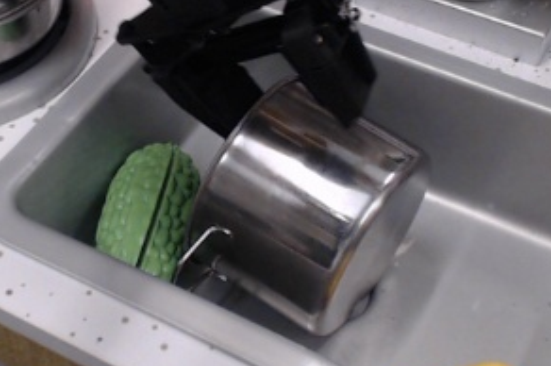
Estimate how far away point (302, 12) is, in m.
0.404
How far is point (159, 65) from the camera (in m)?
0.448
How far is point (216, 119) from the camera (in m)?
0.464
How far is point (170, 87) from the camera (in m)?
0.455
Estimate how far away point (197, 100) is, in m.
0.456
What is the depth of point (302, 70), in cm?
41.6
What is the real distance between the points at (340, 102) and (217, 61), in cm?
5.3
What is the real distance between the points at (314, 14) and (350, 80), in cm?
3.9
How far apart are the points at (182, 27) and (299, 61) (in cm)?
4.6
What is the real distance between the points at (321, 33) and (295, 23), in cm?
1.0
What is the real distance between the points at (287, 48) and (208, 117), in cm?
6.7
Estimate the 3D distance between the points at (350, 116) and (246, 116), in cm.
5.9
